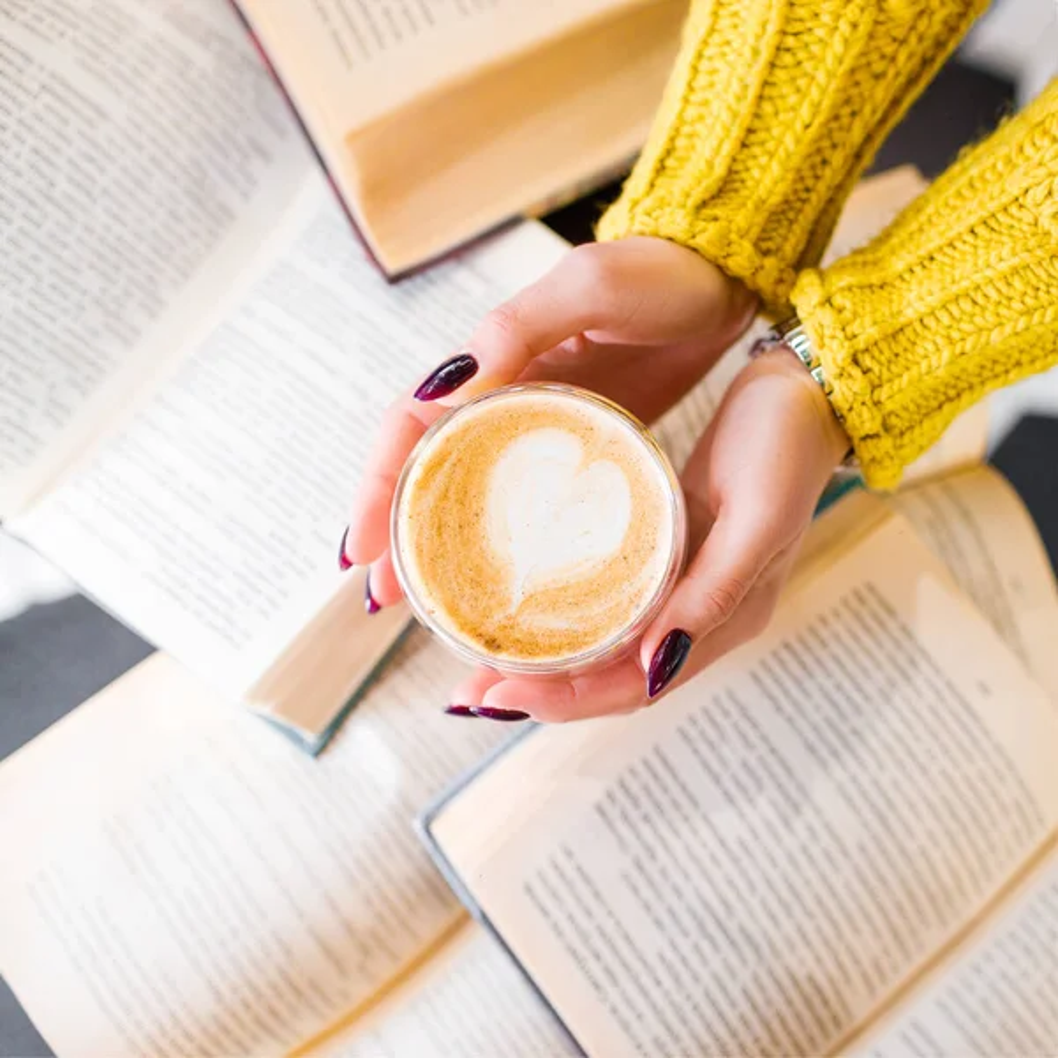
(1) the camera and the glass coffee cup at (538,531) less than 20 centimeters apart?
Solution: No.
